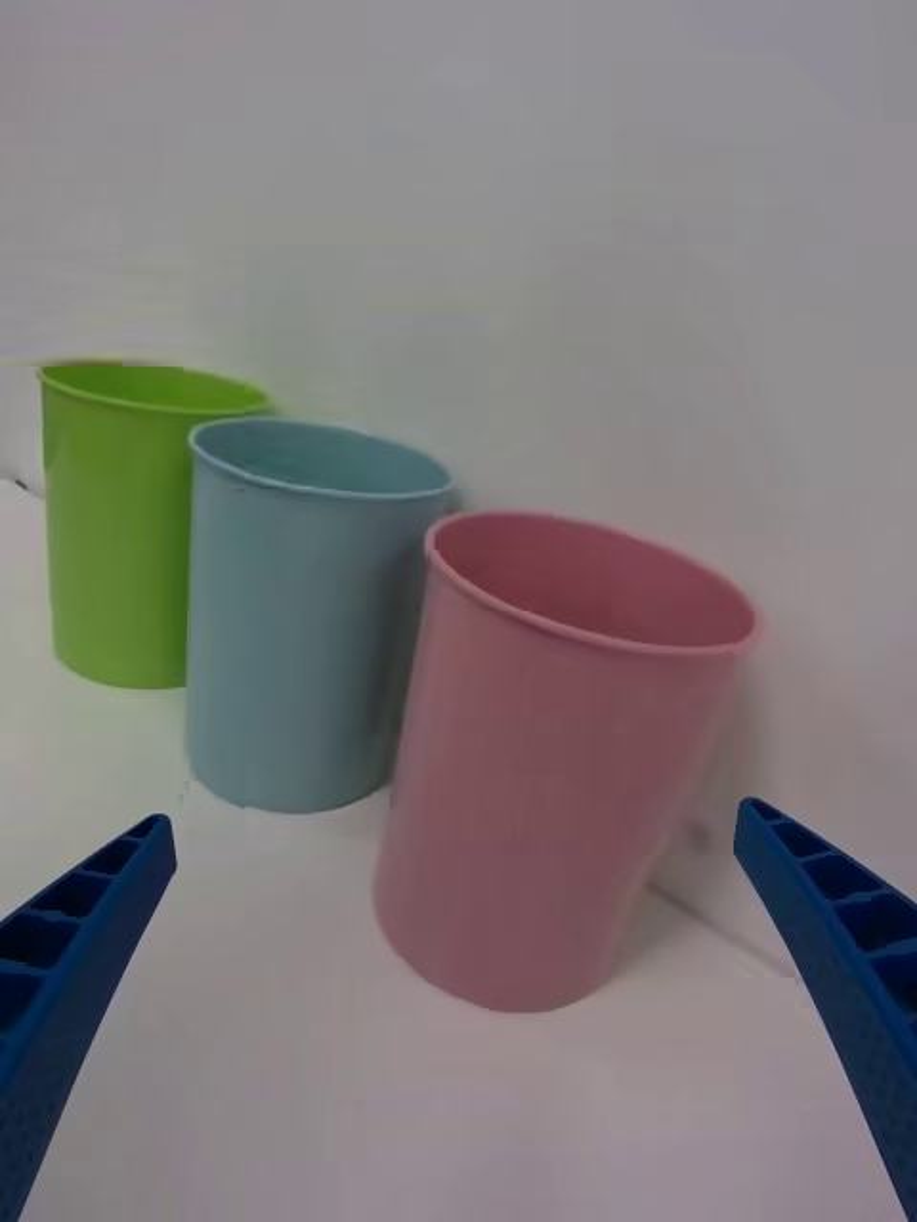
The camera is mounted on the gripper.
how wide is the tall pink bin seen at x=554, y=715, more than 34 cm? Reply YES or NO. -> NO
